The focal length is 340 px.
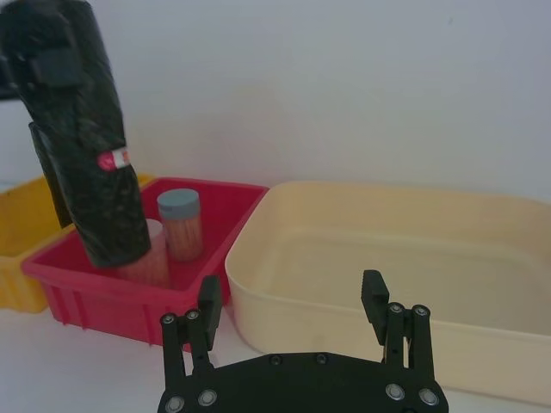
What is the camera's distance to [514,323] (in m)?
0.321

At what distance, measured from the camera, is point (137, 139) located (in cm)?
52.8

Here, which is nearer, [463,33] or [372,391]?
[372,391]

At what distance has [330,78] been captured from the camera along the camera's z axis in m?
0.405

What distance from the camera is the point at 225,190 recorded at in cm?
44.7

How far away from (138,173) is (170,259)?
0.727 feet

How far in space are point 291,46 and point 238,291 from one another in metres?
0.295

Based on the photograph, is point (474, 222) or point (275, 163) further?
point (275, 163)

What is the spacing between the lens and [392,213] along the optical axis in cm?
41.9

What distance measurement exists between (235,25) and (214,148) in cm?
16.4

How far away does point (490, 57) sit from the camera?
0.350 meters

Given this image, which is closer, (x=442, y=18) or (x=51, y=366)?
(x=51, y=366)

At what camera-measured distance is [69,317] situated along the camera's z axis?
12.46 inches

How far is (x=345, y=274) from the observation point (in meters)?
0.381

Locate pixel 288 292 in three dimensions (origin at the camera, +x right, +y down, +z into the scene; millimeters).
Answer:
(17, 91, 360)

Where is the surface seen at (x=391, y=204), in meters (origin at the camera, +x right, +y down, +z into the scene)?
(0.146, -0.003, 0.416)

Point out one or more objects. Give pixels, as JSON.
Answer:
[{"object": "bag", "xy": [82, 146]}]

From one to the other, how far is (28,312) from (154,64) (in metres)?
0.336
